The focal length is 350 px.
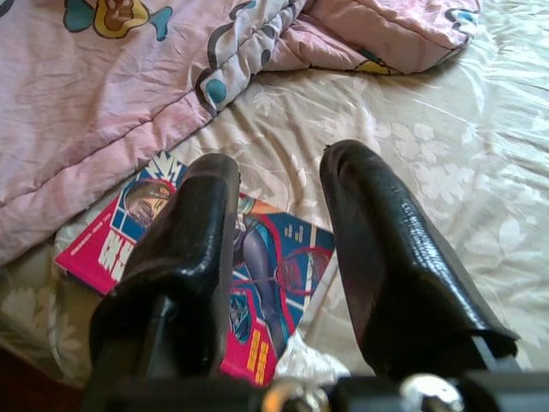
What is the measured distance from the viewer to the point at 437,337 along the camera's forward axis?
6.7 centimetres

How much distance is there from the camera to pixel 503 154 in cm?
43.0

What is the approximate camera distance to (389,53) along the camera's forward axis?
48.9cm

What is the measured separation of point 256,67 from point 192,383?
43.1cm

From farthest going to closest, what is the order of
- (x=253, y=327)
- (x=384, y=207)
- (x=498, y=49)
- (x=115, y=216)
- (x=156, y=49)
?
(x=498, y=49)
(x=156, y=49)
(x=115, y=216)
(x=253, y=327)
(x=384, y=207)

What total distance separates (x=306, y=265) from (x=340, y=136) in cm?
18.8

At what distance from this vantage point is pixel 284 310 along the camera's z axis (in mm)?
278

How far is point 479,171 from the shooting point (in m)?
0.41

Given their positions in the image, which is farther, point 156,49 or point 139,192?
point 156,49

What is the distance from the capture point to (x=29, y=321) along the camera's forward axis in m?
0.30

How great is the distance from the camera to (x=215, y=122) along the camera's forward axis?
16.17 inches

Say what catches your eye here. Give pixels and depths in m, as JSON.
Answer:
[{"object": "magazine", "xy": [274, 274], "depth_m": 0.294}]

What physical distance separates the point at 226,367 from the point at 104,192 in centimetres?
19.7

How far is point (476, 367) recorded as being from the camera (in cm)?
6.0

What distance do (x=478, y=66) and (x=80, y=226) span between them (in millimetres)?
605

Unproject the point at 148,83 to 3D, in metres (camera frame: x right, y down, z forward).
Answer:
(-0.137, -0.133, 0.385)

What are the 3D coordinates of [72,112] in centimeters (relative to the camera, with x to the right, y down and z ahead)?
(-20.7, -9.4, 35.9)

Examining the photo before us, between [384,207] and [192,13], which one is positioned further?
[192,13]
